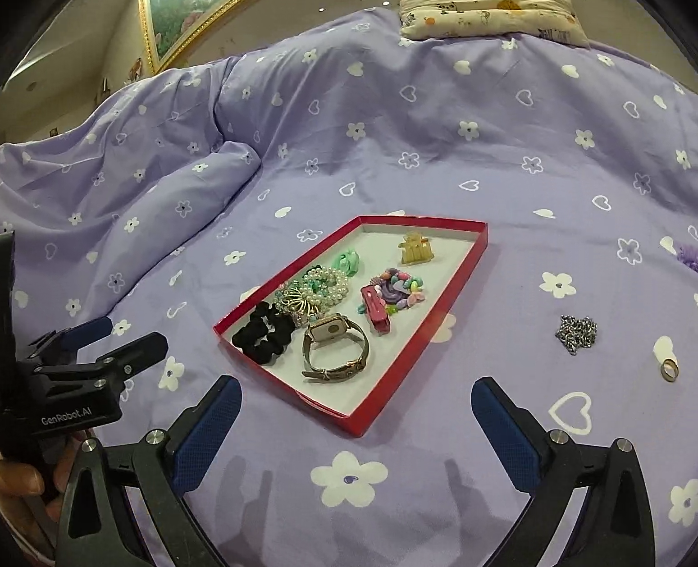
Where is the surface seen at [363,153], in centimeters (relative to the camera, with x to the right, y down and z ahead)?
(3.1, -28.0, 54.9)

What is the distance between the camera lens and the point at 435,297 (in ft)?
0.89

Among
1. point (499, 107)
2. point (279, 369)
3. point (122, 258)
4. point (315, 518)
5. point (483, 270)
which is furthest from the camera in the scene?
point (122, 258)

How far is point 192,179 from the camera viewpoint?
613mm

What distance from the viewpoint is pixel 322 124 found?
0.58 metres

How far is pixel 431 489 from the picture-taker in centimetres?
11.9

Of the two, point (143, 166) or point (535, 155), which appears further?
point (143, 166)

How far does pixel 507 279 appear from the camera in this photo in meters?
0.26

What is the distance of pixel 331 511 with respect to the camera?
0.12 metres

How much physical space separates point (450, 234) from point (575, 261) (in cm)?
17.3

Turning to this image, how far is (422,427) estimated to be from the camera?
160mm

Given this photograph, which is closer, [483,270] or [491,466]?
[491,466]

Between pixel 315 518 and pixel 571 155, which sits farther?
pixel 571 155

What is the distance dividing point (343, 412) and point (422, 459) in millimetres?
70

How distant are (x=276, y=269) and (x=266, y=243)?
0.10 m

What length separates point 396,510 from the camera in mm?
110

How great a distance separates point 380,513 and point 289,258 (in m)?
0.36

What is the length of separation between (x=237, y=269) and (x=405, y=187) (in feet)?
1.08

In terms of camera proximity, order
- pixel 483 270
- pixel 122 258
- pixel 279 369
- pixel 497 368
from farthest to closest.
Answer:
pixel 122 258
pixel 483 270
pixel 279 369
pixel 497 368

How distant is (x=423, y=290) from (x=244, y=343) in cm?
19.2

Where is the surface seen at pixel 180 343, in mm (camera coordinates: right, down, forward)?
(-216, 74, 303)

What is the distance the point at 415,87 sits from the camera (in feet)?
1.49

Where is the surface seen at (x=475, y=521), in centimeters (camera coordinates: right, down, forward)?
(6.6, 12.4, 9.3)
